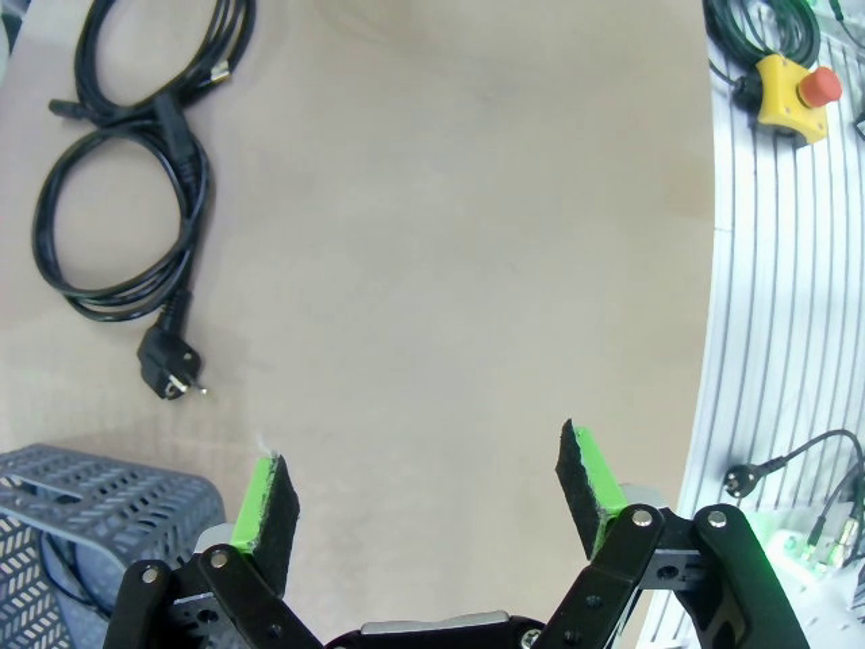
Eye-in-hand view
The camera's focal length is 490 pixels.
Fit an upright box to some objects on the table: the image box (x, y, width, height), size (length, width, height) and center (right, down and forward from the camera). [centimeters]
- black power cable: [32, 95, 179, 304]; [18.1, 16.7, 3.6]; [-22.1, -5.1, 27.2] cm

